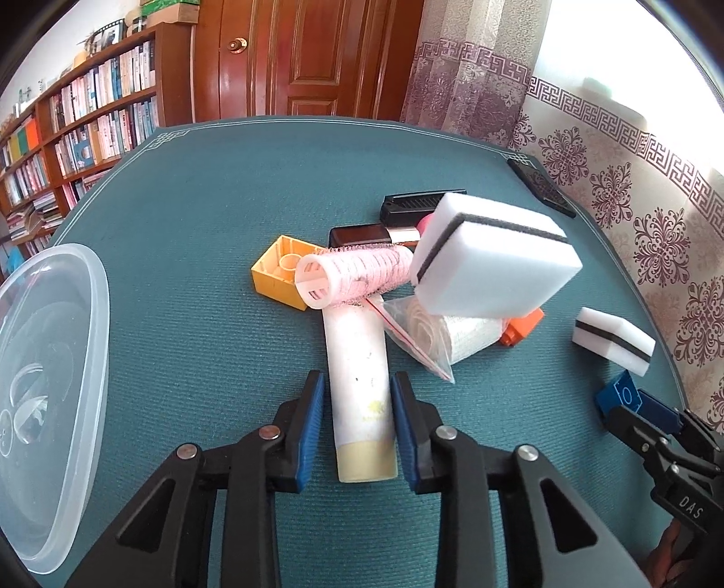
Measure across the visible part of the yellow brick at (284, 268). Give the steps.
Physical span ≈ 3.6 cm
Edges: (275, 300), (294, 238)
Span in pixels = √((294 - 275)² + (300 - 238)²) = 65 px
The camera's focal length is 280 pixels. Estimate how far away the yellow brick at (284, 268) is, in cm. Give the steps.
Distance = focal length × physical span / span in pixels = 280 × 3.6 / 65 = 15.5 cm
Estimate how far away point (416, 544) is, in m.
0.09
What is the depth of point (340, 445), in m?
0.10
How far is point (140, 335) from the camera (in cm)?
12.5
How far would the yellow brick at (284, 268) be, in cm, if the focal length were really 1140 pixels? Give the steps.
Distance = focal length × physical span / span in pixels = 1140 × 3.6 / 65 = 63.1 cm
